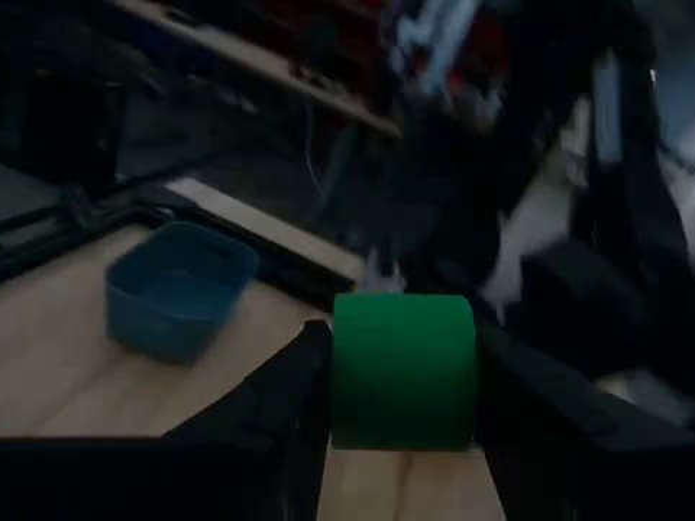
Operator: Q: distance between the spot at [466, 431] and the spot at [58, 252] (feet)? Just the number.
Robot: 1.6
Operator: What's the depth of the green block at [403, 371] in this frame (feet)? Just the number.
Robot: 0.3
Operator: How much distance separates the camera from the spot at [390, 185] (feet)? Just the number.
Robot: 8.9
